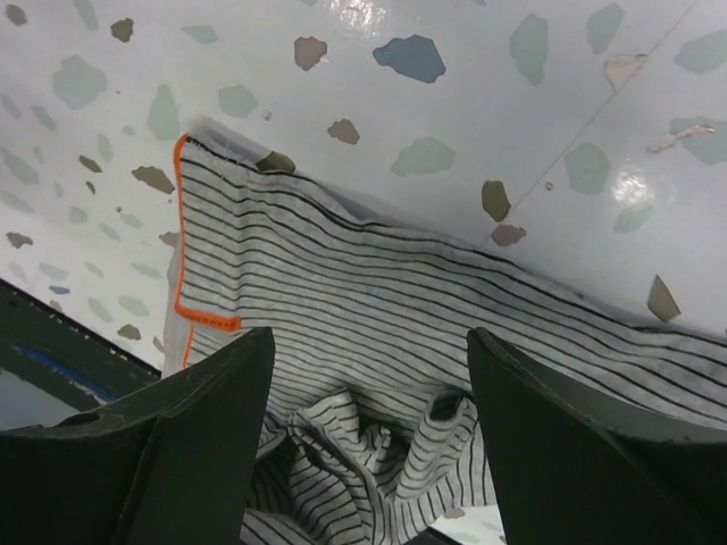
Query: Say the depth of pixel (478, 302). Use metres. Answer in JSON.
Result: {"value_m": 0.162}
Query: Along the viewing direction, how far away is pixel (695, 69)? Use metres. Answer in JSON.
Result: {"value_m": 0.101}
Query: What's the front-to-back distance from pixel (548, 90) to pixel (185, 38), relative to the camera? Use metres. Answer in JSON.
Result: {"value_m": 0.023}
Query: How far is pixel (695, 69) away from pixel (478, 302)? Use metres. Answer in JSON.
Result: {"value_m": 0.090}
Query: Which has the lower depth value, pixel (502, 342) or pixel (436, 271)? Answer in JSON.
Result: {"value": "pixel (502, 342)"}
